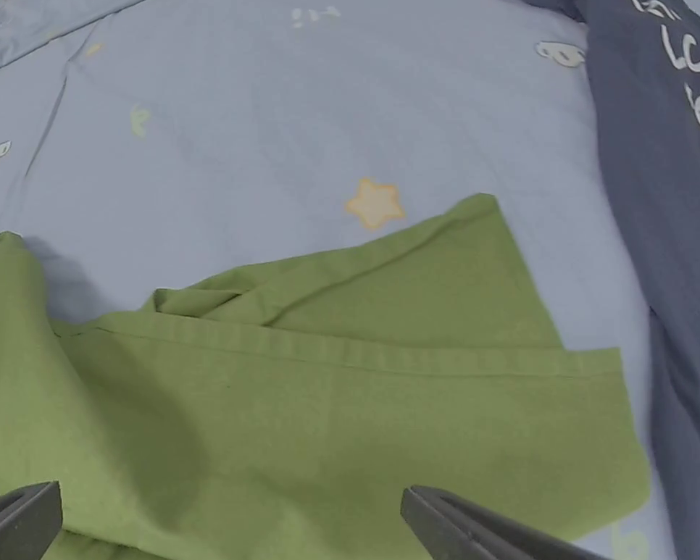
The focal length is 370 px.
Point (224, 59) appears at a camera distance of 31.6 cm.
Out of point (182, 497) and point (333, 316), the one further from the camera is point (333, 316).
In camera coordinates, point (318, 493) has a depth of 15.4 cm.
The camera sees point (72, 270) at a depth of 22.5 cm.
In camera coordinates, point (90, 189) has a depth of 26.0 cm.
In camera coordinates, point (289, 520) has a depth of 12.9 cm.
